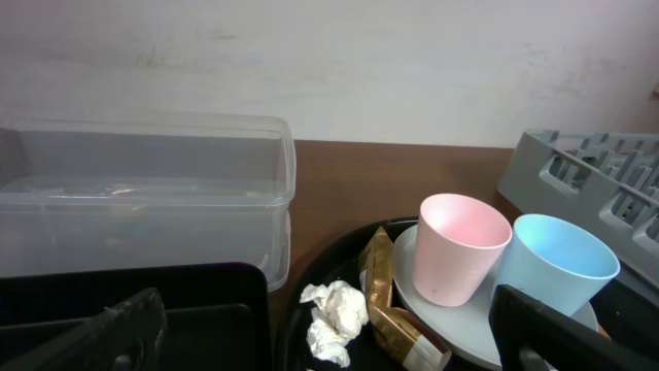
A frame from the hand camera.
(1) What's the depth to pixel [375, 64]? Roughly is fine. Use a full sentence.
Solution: The distance from the camera to pixel [375, 64] is 59 cm.
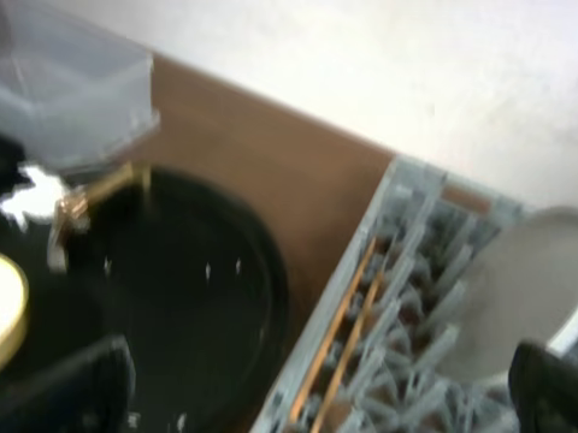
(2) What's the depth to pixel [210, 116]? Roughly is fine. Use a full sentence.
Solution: The distance from the camera to pixel [210, 116] is 67 cm.
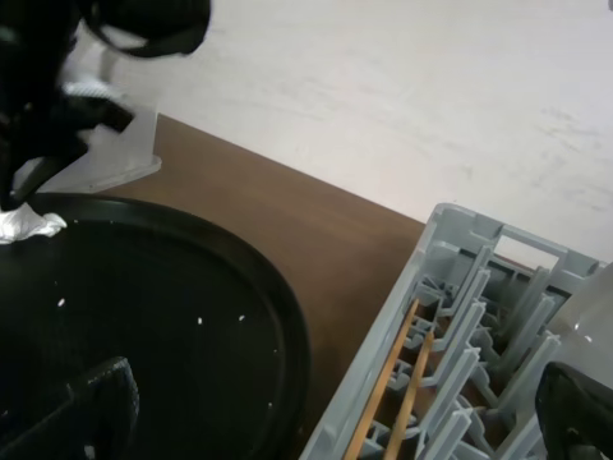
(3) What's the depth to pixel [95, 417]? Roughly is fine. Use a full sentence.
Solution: The distance from the camera to pixel [95, 417] is 8 cm.
